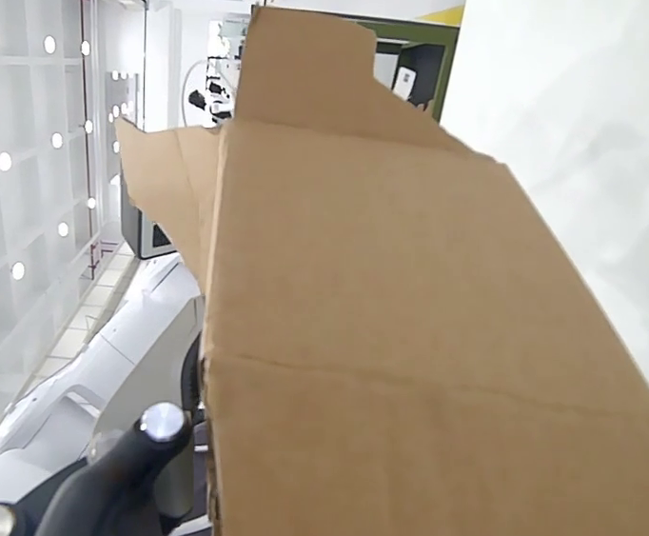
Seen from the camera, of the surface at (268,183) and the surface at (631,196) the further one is the surface at (631,196).
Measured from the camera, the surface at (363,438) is 68mm away.
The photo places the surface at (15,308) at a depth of 5860mm.
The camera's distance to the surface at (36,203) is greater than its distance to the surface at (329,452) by 6250mm.
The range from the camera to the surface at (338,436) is 67mm.
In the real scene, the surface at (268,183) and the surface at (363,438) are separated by 56mm, point to point.
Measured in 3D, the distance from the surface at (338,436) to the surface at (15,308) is 7356mm.
